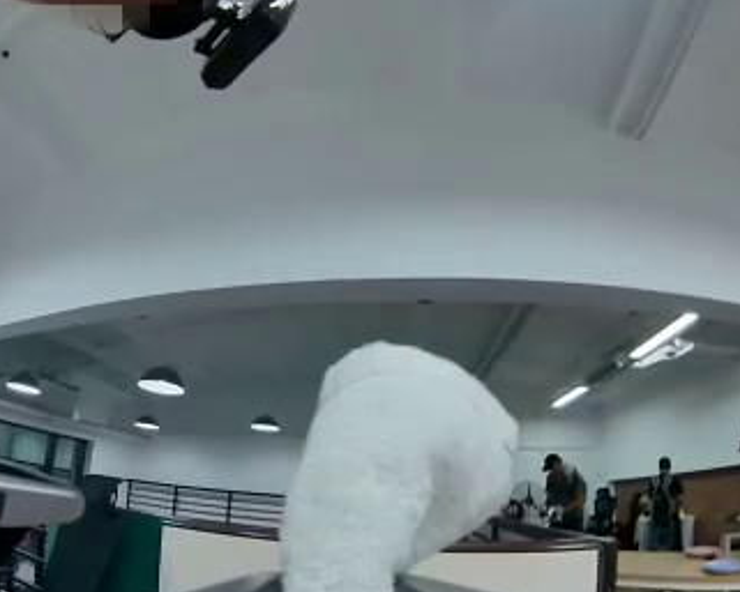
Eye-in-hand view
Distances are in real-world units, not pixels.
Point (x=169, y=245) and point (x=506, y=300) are 197 cm apart.
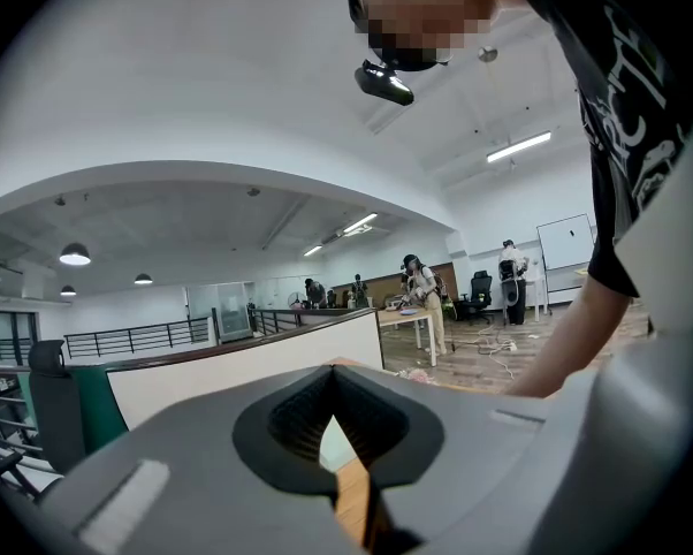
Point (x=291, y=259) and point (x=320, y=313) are 436 cm apart.
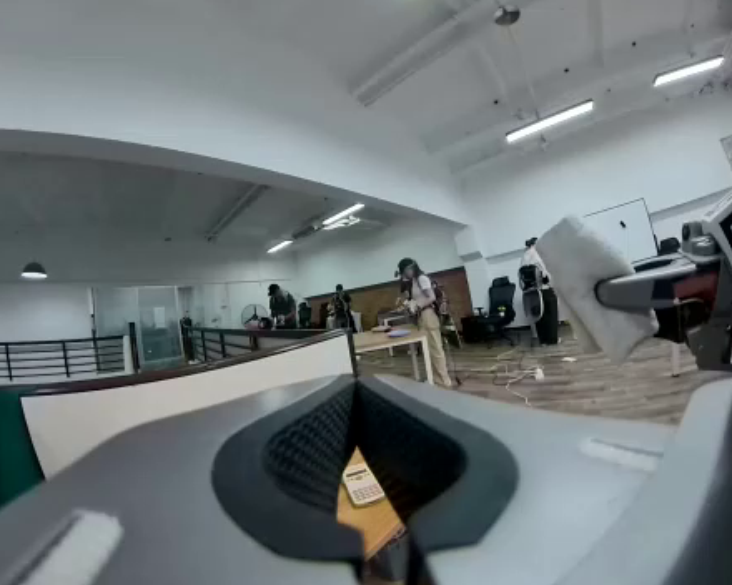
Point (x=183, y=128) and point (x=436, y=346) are 302 cm apart.
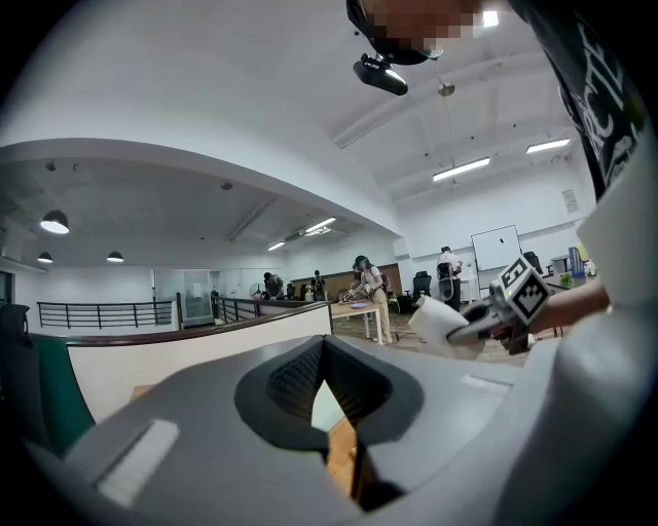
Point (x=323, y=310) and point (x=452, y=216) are 451 cm apart.
